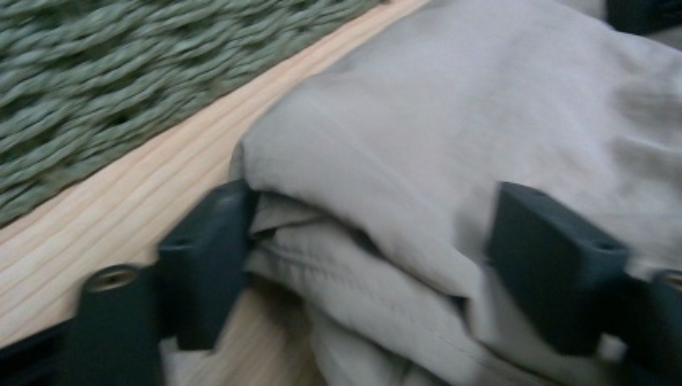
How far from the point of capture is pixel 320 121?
0.307 feet

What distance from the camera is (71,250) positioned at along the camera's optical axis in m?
0.10

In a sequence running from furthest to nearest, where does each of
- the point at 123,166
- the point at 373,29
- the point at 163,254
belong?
the point at 373,29
the point at 123,166
the point at 163,254

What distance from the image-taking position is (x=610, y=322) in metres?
0.07

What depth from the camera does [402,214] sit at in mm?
82

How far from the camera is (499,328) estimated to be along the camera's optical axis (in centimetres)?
7.3

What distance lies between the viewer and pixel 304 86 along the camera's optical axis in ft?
0.34

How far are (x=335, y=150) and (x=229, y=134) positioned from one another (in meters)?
0.05

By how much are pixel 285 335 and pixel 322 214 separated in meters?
0.04

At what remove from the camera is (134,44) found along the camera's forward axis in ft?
0.31

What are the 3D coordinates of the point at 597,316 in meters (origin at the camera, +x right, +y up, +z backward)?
(0.048, -0.023, -0.065)

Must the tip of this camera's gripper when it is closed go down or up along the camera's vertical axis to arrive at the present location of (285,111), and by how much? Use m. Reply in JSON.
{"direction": "up", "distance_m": 0.029}

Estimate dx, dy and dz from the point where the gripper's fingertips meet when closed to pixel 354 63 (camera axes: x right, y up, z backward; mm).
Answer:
(-5, 50, -1)

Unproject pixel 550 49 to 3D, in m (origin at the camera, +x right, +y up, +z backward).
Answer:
(0.082, 0.056, -0.135)

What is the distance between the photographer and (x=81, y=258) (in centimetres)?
9.7

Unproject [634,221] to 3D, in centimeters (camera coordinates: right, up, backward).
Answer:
(8.2, -0.8, -9.6)

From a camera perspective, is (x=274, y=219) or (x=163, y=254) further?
(x=274, y=219)

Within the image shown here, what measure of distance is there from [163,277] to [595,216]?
10.9cm

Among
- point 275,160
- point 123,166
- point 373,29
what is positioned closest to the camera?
point 275,160

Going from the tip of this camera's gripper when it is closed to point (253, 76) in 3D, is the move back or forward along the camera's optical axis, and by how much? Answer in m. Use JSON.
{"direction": "forward", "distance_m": 0.022}

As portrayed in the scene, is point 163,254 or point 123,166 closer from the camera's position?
point 163,254

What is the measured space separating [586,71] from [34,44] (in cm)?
17.5

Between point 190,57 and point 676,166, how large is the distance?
151 mm

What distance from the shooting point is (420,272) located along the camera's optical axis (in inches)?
3.01

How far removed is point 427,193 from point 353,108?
32mm

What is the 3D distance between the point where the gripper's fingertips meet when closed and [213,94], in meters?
0.07
